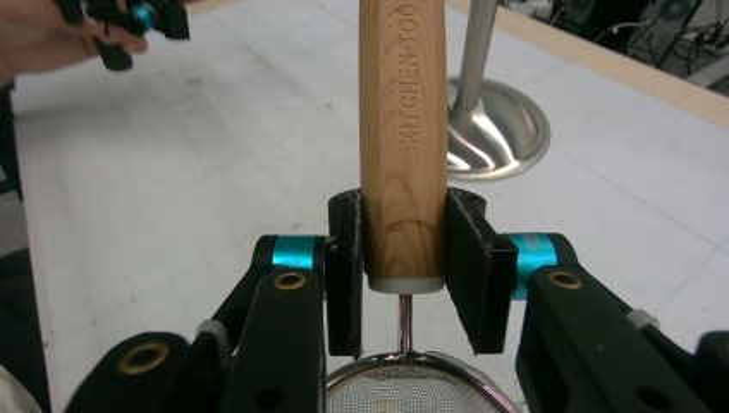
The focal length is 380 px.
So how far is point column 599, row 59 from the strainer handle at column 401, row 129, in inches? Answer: 17in.
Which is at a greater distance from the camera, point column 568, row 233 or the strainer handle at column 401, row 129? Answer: Point column 568, row 233.
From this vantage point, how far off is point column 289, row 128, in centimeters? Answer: 34cm.
